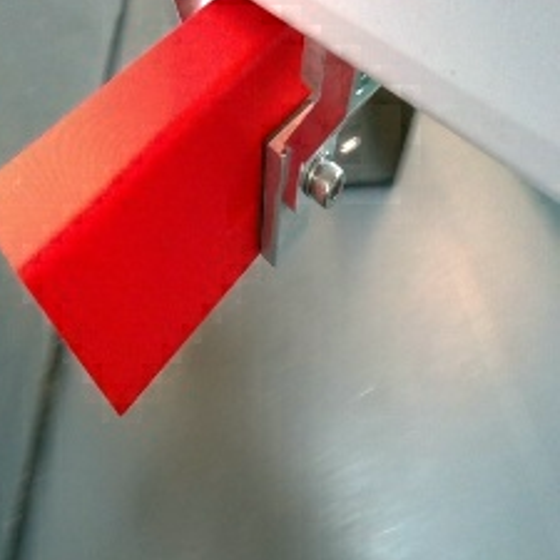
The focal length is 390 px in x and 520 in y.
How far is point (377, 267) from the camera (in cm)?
24.8
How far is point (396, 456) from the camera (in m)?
0.194
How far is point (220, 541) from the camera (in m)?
0.179
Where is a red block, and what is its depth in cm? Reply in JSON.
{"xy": [138, 212], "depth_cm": 9.2}
